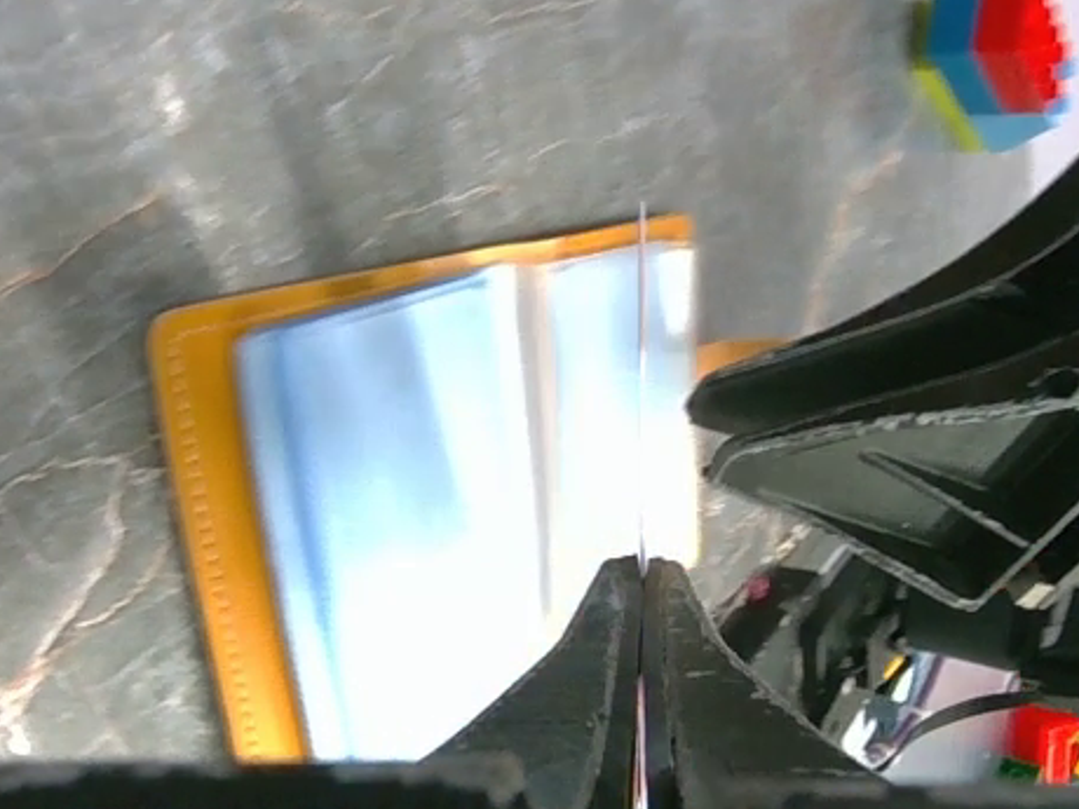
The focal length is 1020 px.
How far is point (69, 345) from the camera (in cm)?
14.8
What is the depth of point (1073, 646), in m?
0.401
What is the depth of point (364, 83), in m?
0.187
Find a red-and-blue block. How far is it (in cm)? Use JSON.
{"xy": [995, 66], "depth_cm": 40.9}
